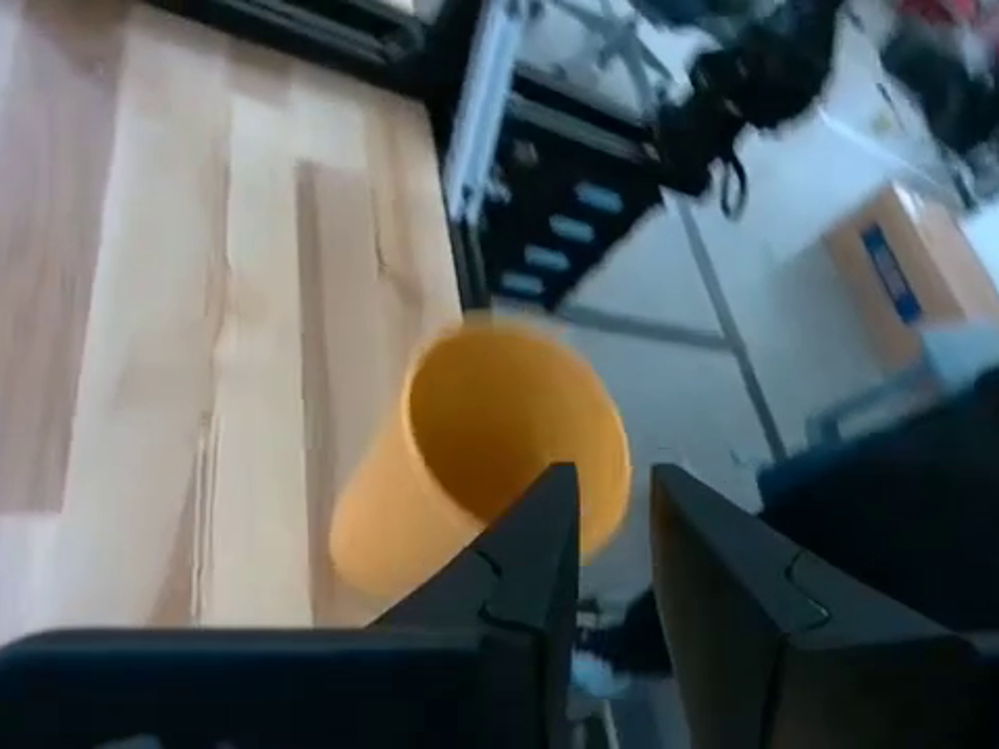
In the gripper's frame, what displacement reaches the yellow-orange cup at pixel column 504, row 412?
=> 33 mm to the left / 45 mm down / 143 mm forward.
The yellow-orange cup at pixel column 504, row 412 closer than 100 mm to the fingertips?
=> No.
